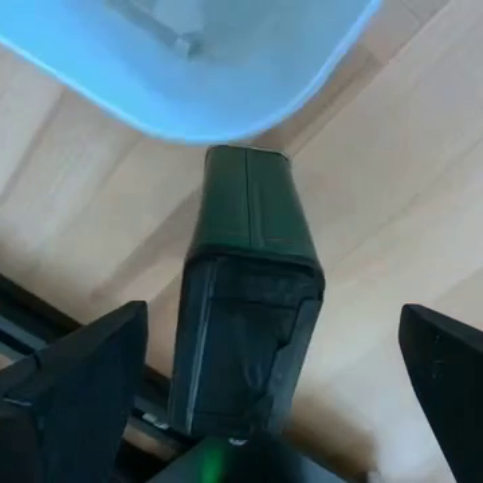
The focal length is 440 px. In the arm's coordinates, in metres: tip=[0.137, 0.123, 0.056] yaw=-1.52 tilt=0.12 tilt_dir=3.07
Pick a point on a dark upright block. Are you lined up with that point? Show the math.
Dark upright block: pixel (248, 243)
Where the gripper would land: (272, 321)
Error right in the image ≈ -0.006 m
Error up in the image ≈ 0.023 m
Image right, in the arm's axes = (cos(yaw), sin(yaw)) = (cos(-1.52), sin(-1.52)) = (0.051, -0.999)
Image up, in the arm's axes = (-sin(yaw), cos(yaw)) = (0.999, 0.051)
Move = error right · image right + error up · image up = -0.006 · (0.051, -0.999) + 0.023 · (0.999, 0.051) = (0.023, 0.007) m
Target = tip + move = (0.137, 0.123) + (0.023, 0.007) = (0.160, 0.130) m
Length of the move = √(0.023² + 0.007²) = 0.024 m
Lined up (within 0.02 m)? 0.024 ≥ 0.02, so no
